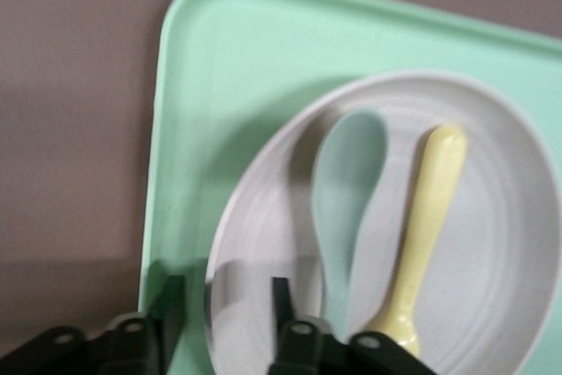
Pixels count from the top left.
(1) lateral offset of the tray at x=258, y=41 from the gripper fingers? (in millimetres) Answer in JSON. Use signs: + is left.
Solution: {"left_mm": -13}
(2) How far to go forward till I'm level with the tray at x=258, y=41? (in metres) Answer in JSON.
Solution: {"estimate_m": 0.010}
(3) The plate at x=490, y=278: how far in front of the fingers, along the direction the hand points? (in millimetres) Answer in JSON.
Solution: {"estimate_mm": 52}
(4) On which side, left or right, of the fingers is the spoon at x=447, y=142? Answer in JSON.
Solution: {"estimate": "right"}
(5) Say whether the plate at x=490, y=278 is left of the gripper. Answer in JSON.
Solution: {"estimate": false}
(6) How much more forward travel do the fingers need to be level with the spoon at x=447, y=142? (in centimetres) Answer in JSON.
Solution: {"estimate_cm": 3.0}
